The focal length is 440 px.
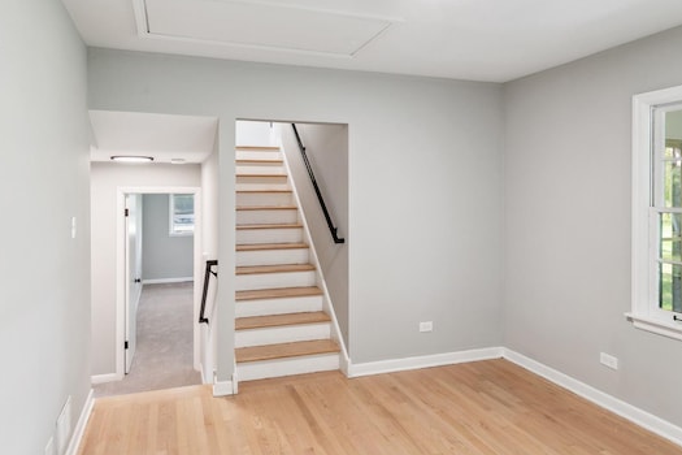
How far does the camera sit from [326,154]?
4.14 m

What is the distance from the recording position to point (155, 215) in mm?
10092

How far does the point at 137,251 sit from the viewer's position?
724cm

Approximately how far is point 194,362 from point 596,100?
5295 millimetres

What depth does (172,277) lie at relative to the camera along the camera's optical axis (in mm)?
10367

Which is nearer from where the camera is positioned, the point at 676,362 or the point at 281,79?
the point at 676,362

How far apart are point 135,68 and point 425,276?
2789mm

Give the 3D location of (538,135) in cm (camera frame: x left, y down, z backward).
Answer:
(-161, -75, -371)

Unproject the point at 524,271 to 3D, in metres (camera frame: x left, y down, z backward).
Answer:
(-1.57, 0.37, -3.94)

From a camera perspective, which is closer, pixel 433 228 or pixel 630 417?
pixel 630 417

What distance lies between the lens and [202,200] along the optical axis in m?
5.25

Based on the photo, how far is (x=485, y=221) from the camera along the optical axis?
408 cm

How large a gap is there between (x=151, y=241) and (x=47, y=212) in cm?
876

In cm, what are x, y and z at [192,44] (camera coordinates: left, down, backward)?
(97, -120, -283)

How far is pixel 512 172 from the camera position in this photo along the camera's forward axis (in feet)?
13.2

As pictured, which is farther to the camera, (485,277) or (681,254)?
(485,277)

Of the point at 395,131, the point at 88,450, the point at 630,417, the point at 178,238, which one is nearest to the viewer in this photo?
the point at 88,450

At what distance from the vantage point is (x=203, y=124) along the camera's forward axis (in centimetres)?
333

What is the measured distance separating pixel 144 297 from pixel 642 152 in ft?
29.1

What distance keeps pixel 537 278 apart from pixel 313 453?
2.33 m

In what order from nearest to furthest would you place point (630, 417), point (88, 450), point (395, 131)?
point (88, 450) < point (630, 417) < point (395, 131)

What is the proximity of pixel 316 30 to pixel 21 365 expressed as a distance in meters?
2.25

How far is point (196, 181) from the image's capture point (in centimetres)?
532
